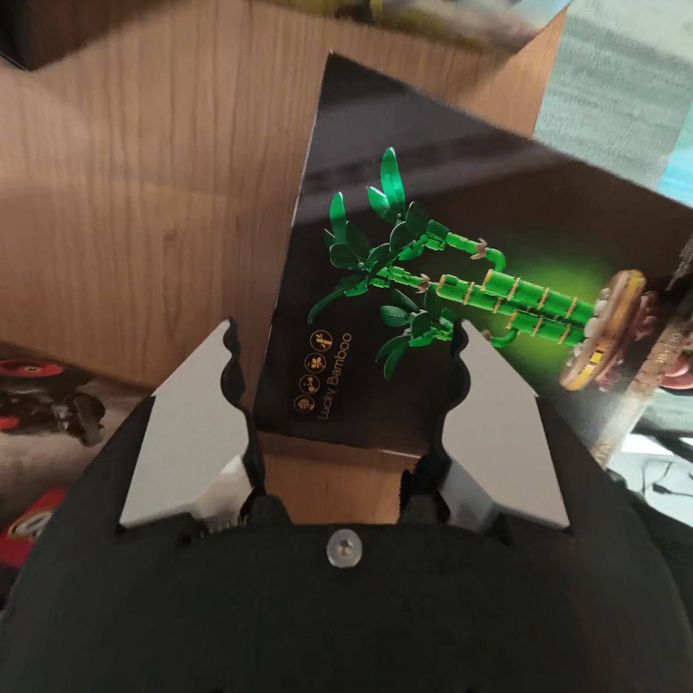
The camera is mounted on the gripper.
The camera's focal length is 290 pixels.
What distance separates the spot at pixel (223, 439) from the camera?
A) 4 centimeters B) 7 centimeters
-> B
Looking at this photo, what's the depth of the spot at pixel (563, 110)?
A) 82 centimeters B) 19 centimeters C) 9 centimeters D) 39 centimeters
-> A
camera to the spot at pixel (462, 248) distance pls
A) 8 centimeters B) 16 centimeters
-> B
